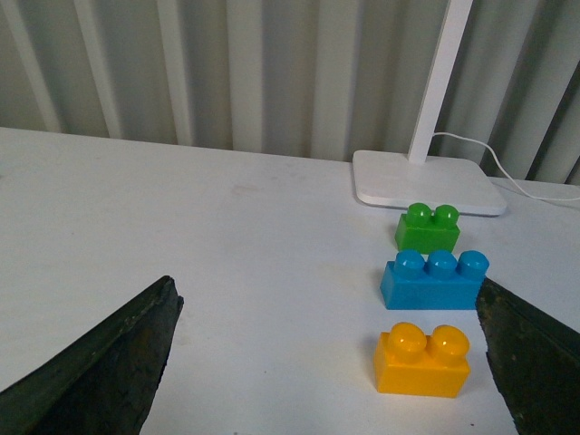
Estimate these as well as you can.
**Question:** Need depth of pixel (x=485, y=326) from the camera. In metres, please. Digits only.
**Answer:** 0.096

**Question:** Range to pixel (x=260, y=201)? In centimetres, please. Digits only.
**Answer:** 52.9

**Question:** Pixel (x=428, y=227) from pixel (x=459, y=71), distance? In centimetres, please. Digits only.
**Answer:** 32.6

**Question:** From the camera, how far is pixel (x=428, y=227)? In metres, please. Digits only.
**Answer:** 0.416

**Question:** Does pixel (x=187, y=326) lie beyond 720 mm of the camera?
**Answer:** no

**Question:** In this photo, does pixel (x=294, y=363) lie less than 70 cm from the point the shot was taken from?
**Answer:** yes

